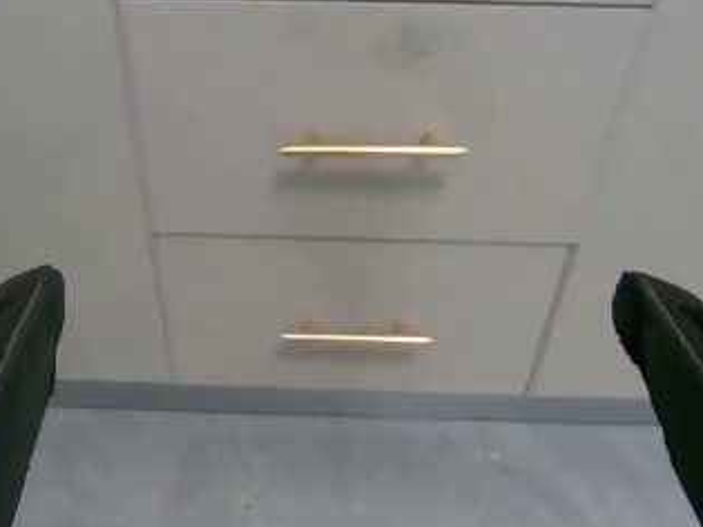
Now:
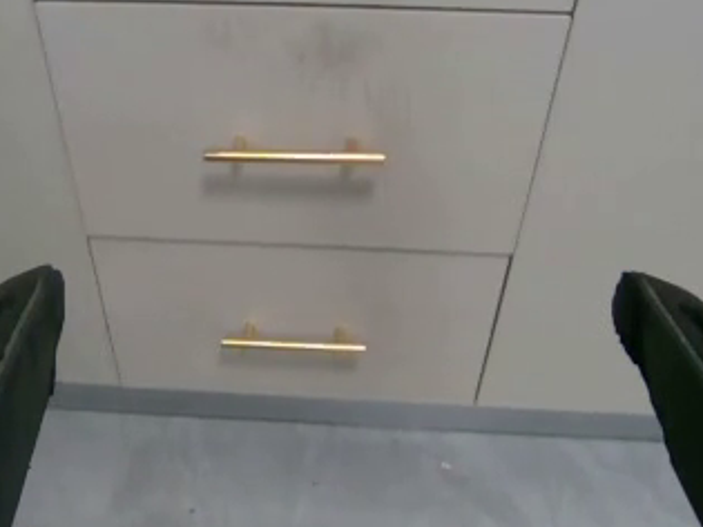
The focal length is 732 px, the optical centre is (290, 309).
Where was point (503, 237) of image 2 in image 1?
[566, 229]
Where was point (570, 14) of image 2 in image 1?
[648, 7]
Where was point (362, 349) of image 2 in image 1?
[426, 341]
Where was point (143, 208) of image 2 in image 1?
[211, 204]
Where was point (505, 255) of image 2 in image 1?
[564, 246]
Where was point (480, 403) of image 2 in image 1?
[533, 393]
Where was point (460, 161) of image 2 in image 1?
[530, 154]
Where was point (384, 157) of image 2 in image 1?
[462, 150]
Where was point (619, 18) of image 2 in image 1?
[695, 12]
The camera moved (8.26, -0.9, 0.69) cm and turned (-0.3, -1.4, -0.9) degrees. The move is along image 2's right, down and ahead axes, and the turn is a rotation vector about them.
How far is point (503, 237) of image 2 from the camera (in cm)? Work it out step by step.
Match in image 1: (566, 229)
Lens distortion: small
Corrected for the turn = (566, 229) rotated by (0.3, 1.4, 0.9) degrees = (588, 229)
Parallax in x = 588 − 503 = 85 px
Pixels from centre = 588 − 290 = 298 px
Depth = (focal length × move right − pixels from centre × move ahead) / parallax = (732 × 8.26 − 298 × 0.69) / 85 = (6046.32 − 205.62) / 85 = 5840.7 / 85 = 68.7 cm
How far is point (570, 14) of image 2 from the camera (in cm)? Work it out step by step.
Match in image 1: (648, 7)
Lens distortion: small
Corrected for the turn = (648, 7) rotated by (0.3, 1.4, 0.9) degrees = (676, 5)
Parallax in x = 676 − 570 = 106 px
Pixels from centre = 676 − 290 = 386 px
Depth = (focal length × move right − pixels from centre × move ahead) / parallax = (732 × 8.26 − 386 × 0.69) / 106 = (6046.32 − 266.34) / 106 = 5779.98 / 106 = 54.5 cm
